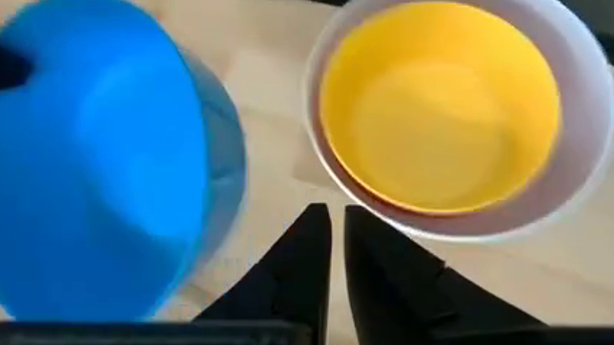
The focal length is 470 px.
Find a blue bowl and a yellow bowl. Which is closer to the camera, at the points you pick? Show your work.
Blue bowl: pixel (99, 157), depth ≈ 20.5 cm
Yellow bowl: pixel (440, 103), depth ≈ 29.0 cm
Depths: 20.5 < 29.0
Closer: blue bowl
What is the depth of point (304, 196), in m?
0.30
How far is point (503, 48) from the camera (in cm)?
26.0
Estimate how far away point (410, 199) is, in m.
0.27
